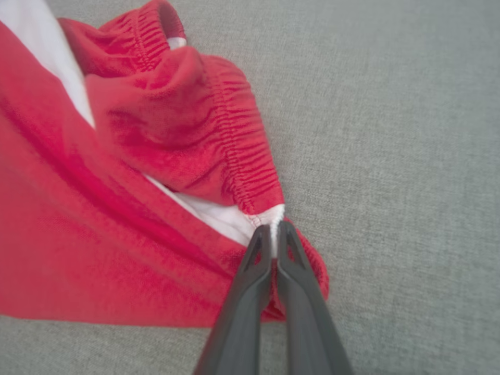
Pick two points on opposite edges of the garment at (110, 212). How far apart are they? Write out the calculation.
Real size ≈ 14.9 cm
Edges: (110, 21), (110, 323)
Apparent size = 323 - 21 = 302 px
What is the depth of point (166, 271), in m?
0.11
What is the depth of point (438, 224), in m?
0.11
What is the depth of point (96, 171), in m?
0.11
